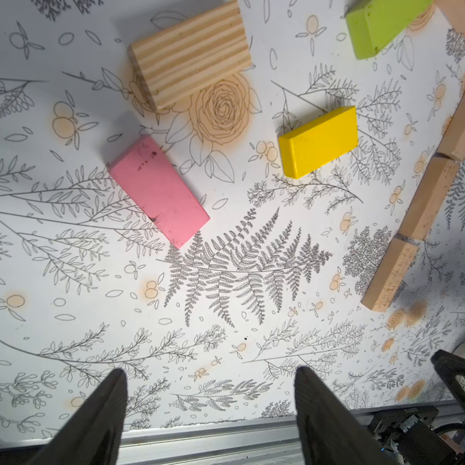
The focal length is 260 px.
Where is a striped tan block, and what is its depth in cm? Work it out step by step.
Location: (189, 52)
Edge pixels: (139, 80), (245, 34)
Span in the image = √((245 - 139)² + (80 - 34)²) = 116 px
Actual span ≈ 6.1 cm
Distance from the camera = focal length · actual span / span in the image = 260 · 6.1 / 116 = 13.7 cm
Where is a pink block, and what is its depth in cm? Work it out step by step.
Location: (158, 191)
Edge pixels: (125, 150), (197, 231)
Span in the image = √((197 - 125)² + (231 - 150)²) = 108 px
Actual span ≈ 6.1 cm
Distance from the camera = focal length · actual span / span in the image = 260 · 6.1 / 108 = 14.7 cm
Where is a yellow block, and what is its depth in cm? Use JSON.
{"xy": [318, 140], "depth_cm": 18.0}
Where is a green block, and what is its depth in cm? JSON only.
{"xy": [382, 24], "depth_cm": 16.9}
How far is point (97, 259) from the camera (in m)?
0.163
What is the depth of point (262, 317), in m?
0.236
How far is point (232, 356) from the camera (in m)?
0.238
